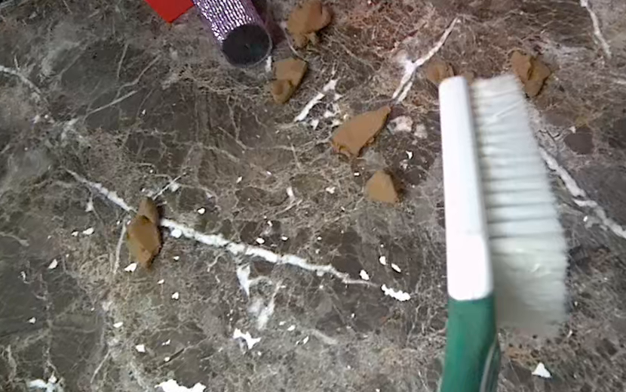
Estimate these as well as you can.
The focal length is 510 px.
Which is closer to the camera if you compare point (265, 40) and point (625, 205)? Point (625, 205)
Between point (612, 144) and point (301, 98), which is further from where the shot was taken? Point (301, 98)
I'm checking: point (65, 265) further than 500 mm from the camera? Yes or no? No
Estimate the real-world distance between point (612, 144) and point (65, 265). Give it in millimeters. 371 mm
